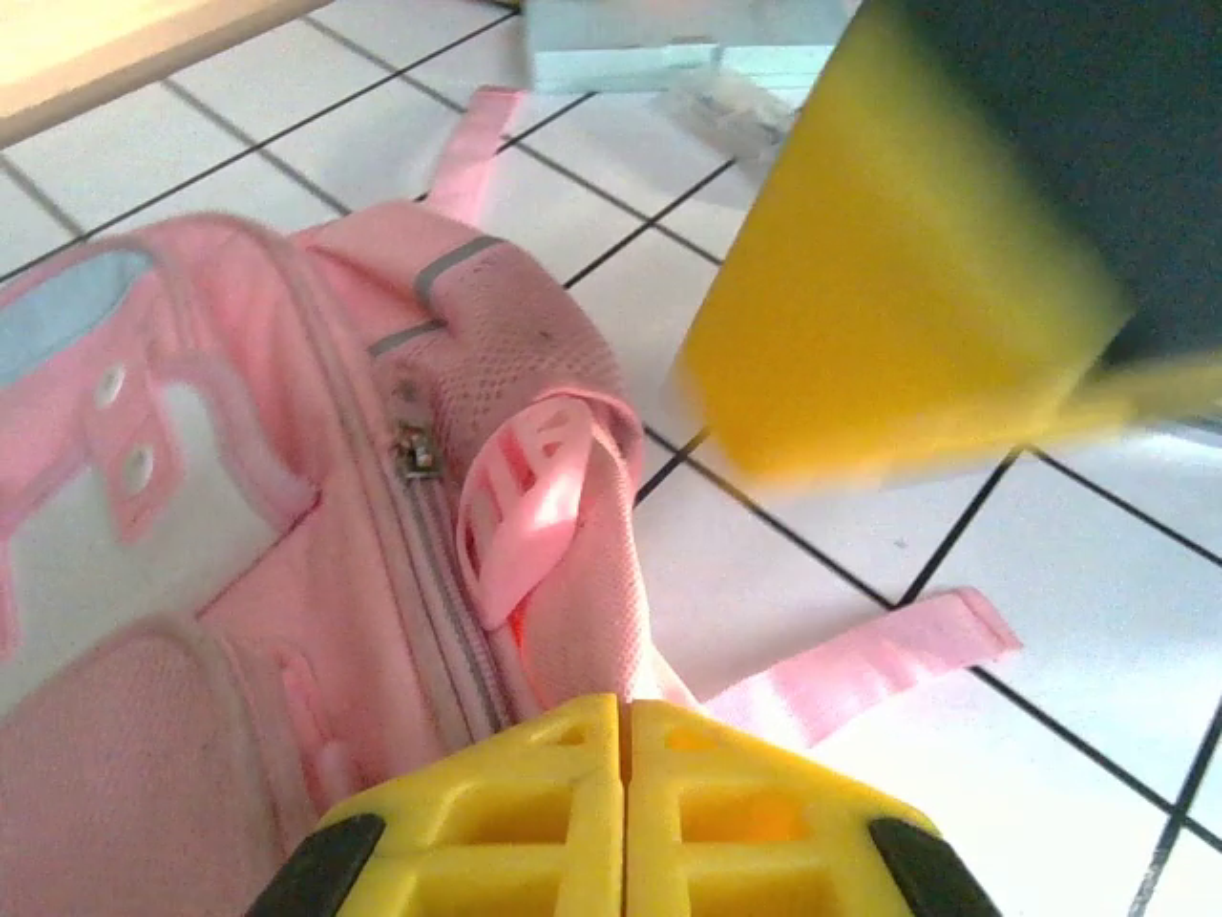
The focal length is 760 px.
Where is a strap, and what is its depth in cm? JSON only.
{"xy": [812, 692], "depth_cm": 25.5}
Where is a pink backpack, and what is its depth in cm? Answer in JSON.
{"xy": [319, 467], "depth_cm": 24.4}
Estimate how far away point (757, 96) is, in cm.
44.0
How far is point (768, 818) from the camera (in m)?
0.072
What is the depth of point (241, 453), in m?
0.248
